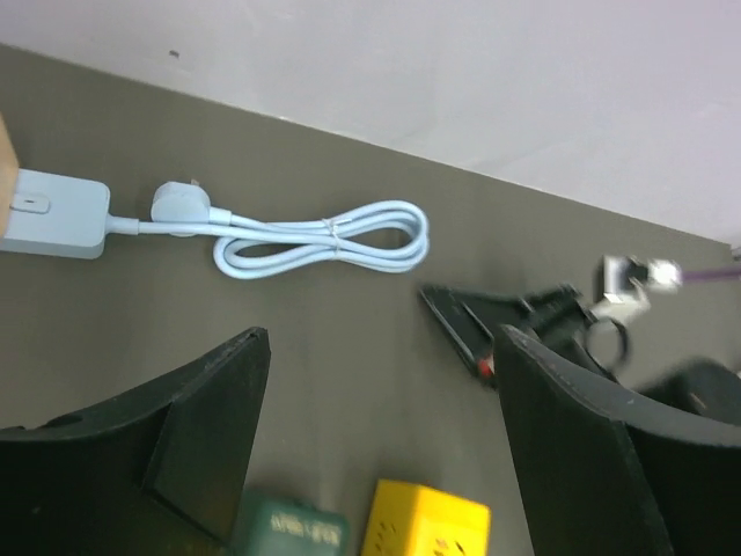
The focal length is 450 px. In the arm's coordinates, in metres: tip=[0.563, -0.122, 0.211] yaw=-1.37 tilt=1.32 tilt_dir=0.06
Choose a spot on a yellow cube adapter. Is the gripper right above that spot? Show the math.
Yellow cube adapter: at (418, 520)
Spot straight below the gripper: (248, 405)
Offset right in the image: about 0.096 m
Offset up in the image: about -0.068 m
Image right, in the arm's axes = (cos(yaw), sin(yaw)) = (cos(-1.37), sin(-1.37)) = (0.199, -0.980)
Image up, in the arm's axes = (-sin(yaw), cos(yaw)) = (0.980, 0.199)
Move = offset right * image right + offset up * image up = 0.096 * (0.199, -0.980) + (-0.068) * (0.980, 0.199) = (-0.048, -0.108) m
New position = tip + move = (0.563, -0.122) + (-0.048, -0.108) = (0.515, -0.230) m
Distance to move = sqrt((-0.048)^2 + (-0.108)^2) = 0.118 m
Lined up (within 0.02 m)? 0.118 >= 0.02, so no
